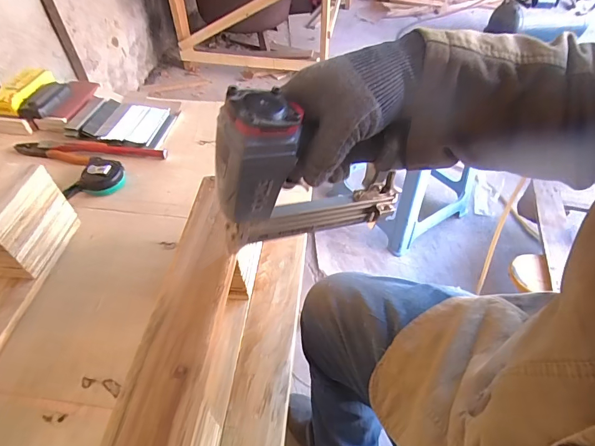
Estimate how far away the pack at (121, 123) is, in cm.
75.9
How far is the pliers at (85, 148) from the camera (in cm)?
71.2
